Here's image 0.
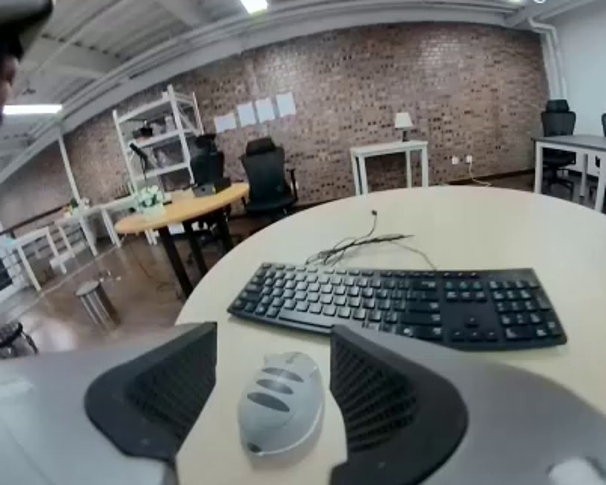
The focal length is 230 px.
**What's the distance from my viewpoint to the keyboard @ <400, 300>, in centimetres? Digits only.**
30

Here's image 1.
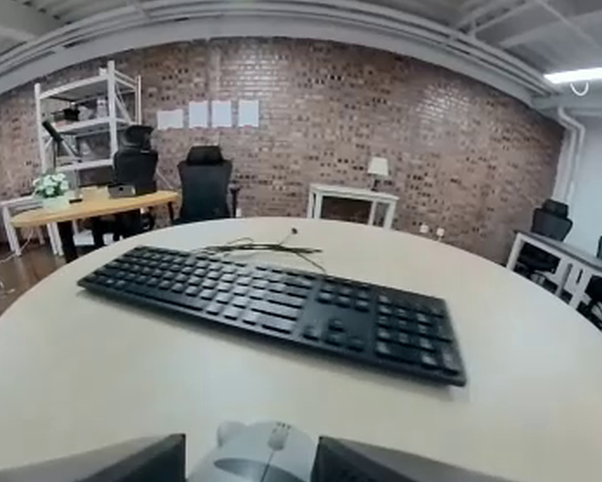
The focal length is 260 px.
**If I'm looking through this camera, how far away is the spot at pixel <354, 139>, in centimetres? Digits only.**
318

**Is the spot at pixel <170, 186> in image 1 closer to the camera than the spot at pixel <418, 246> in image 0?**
nope

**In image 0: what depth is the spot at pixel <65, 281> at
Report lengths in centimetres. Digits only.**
230

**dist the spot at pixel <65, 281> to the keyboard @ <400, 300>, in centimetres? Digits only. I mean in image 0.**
416

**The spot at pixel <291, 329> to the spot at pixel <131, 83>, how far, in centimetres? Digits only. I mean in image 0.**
451

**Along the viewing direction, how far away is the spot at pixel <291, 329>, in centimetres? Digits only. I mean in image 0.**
31

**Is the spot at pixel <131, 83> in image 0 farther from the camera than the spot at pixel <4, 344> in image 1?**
yep

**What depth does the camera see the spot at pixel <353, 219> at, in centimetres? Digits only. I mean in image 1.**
337

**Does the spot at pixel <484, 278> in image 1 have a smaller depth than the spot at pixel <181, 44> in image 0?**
yep

